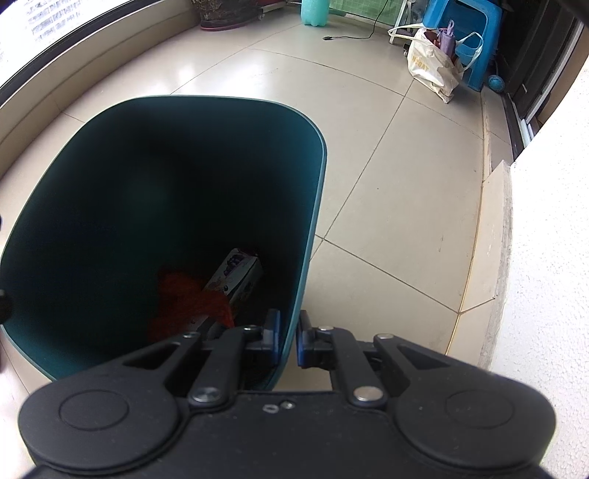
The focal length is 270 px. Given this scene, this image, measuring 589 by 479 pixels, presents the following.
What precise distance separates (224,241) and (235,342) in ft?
0.91

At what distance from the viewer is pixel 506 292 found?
309 mm

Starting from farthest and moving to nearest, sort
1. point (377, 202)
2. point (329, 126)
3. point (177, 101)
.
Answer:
point (329, 126) > point (377, 202) > point (177, 101)

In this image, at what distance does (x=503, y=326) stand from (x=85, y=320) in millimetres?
475

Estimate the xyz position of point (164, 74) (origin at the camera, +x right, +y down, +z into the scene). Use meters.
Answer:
(-0.410, -0.568, 0.667)

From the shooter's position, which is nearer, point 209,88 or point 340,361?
point 340,361

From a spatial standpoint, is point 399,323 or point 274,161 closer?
point 274,161

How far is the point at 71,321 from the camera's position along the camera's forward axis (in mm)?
169

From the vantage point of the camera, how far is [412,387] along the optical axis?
59 millimetres

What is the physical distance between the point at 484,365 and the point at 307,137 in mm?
333

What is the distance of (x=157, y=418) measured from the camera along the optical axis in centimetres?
4.6

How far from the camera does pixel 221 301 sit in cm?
33.1

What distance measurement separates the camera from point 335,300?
0.40 metres

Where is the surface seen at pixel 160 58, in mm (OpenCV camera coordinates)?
(-489, -717, 732)

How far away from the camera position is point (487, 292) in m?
0.34

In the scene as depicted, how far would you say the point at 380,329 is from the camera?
0.39 metres

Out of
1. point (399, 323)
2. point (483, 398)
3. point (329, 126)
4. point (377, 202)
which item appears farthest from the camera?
point (329, 126)

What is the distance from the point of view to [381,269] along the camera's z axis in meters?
0.43

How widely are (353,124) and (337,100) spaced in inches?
3.98

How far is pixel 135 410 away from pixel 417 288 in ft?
1.44

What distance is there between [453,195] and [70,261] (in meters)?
0.63

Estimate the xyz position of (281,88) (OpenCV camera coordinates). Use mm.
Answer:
(-33, -430, 626)

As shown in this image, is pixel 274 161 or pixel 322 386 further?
pixel 322 386
